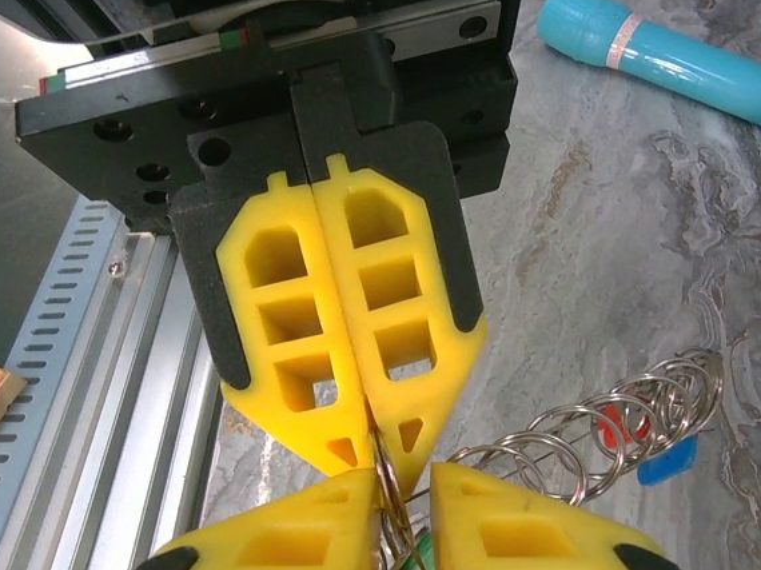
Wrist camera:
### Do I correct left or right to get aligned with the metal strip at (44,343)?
left

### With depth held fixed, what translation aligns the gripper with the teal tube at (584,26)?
right by 5.2 inches / up by 3.5 inches

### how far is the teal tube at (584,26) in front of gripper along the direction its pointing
13.6 inches

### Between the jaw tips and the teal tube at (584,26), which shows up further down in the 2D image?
the jaw tips

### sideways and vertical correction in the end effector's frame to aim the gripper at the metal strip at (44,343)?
left by 8.5 inches / down by 3.5 inches

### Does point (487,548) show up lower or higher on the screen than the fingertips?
lower

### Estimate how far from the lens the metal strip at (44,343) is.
12.3 inches

